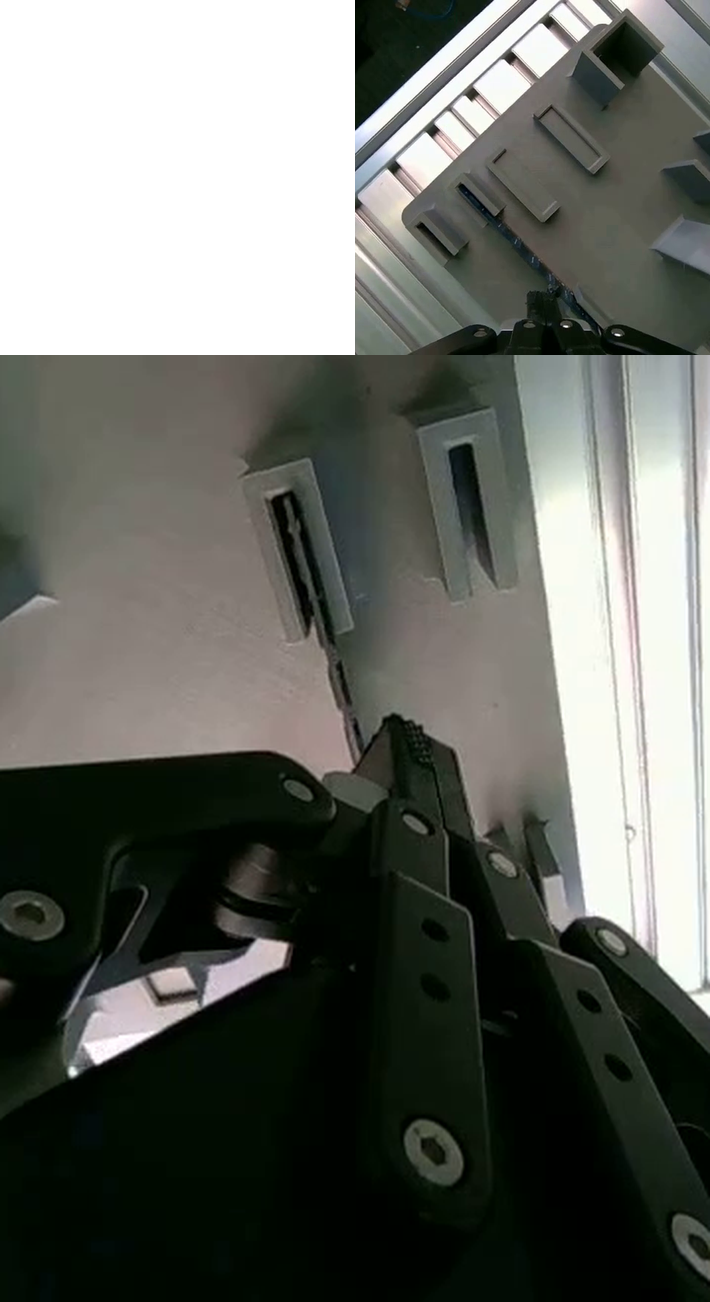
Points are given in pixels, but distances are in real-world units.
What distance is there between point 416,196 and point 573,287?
0.429ft

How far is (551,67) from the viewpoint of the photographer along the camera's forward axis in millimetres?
212

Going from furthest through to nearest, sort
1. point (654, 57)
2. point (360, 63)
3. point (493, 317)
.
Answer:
point (360, 63) → point (493, 317) → point (654, 57)

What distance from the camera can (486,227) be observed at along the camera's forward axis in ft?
0.678

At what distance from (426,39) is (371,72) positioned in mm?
229

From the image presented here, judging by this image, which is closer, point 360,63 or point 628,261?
point 628,261

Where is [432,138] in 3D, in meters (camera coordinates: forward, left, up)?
(0.215, 0.074, 0.029)

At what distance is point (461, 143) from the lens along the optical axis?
214 millimetres

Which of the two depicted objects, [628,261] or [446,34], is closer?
[628,261]

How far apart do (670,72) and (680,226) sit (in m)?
0.114

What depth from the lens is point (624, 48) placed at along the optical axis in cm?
19.7

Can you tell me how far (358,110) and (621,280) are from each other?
1.110 m

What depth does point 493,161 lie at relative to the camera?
196mm

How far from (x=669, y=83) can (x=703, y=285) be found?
0.148m

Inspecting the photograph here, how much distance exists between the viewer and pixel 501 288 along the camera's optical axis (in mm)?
206

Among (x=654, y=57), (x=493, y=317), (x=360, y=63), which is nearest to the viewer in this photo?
(x=654, y=57)

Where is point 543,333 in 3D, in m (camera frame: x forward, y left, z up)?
(0.111, -0.004, -0.060)

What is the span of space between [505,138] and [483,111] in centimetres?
2.8

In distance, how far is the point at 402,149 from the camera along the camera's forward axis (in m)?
0.213

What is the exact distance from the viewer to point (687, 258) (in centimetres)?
16.9

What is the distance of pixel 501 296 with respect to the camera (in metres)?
0.206

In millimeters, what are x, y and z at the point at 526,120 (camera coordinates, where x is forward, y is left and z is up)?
(210, 5, 40)

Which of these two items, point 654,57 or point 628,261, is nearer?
point 654,57
